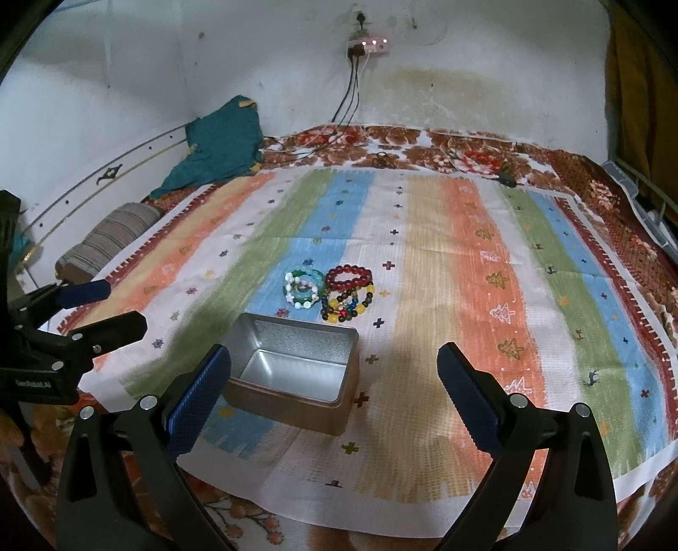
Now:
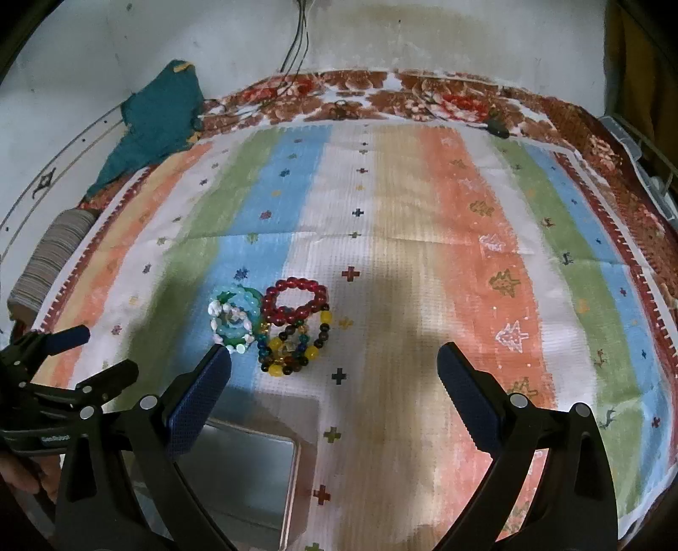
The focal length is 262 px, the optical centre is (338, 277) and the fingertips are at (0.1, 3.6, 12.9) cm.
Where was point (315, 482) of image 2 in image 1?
[358, 390]
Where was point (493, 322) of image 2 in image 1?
[488, 303]
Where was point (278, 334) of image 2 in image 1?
[336, 297]
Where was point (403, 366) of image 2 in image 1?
[423, 321]
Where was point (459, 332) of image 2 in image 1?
[462, 306]
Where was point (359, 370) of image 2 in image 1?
[392, 320]
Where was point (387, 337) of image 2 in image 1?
[413, 303]
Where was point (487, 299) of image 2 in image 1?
[484, 288]
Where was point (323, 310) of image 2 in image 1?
[368, 285]
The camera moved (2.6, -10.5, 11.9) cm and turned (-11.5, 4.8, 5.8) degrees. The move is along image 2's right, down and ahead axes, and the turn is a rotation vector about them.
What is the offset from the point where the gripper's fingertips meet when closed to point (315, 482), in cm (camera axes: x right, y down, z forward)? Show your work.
Same point in image 1: (358, 390)
Lens distortion: too large to triangulate
Depth ≈ 17.0 cm
Right of the camera ≈ -1.9 cm
Down from the camera ≈ 17.3 cm
Offset = (right, down, depth) − fingertips = (-1.9, 17.3, 17.0) − (0.1, 3.6, 12.9) = (-2.0, 13.7, 4.1) cm
Between the fingers? no
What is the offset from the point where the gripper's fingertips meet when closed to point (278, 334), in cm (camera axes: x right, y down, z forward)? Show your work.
Same point in image 1: (336, 297)
Lens distortion: small
With the camera's turn undone = (336, 297) rotated by (11.5, -4.8, -5.8) degrees = (313, 245)
Shift in y = 245 − 334 = -89 px
Pixels from centre = 245 − 277 = -32 px
Depth = (focal length × move down − pixels from centre × move ahead) ÷ shift = (262 × (-10.5) − (-32) × 11.9) ÷ (-89) = (-2751 − (-380.8)) ÷ (-89) = -2370.2 ÷ (-89) = 26.6 cm
Right of the camera ≈ -6.3 cm
Down from the camera ≈ 6.1 cm
Offset = (right, down, depth) − fingertips = (-6.3, 6.1, 26.6) − (0.1, 3.6, 12.9) = (-6.4, 2.5, 13.7) cm
Between the fingers? no
